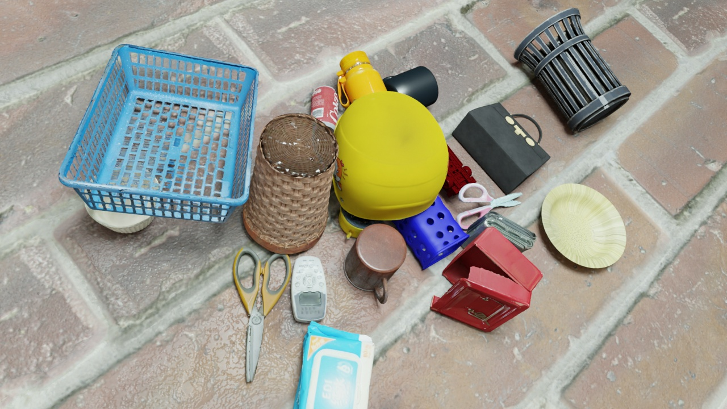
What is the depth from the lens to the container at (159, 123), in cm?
87.5
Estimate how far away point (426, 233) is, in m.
0.918
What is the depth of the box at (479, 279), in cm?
90.2
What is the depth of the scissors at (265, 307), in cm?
85.9
